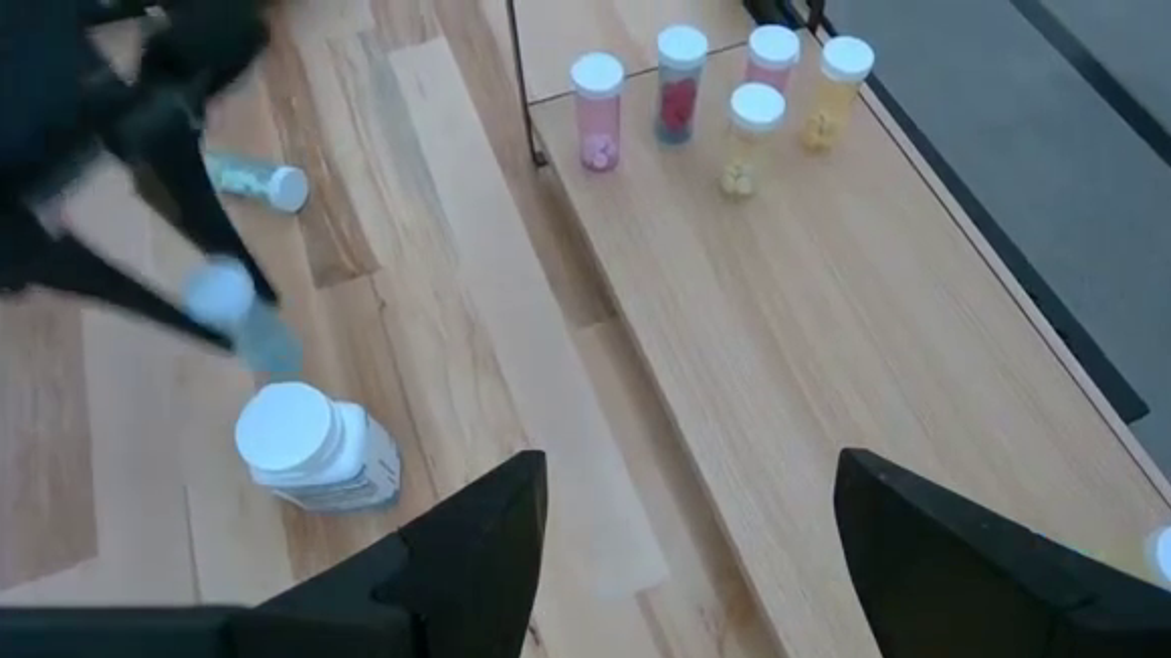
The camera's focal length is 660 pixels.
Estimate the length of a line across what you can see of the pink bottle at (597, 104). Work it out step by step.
Actual size ~ 6.4 cm
Edge pixels: (597, 53), (597, 170)
Apparent size = 170 - 53 = 117 px
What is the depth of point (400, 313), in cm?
38.9
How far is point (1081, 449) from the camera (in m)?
0.315
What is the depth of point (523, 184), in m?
0.432
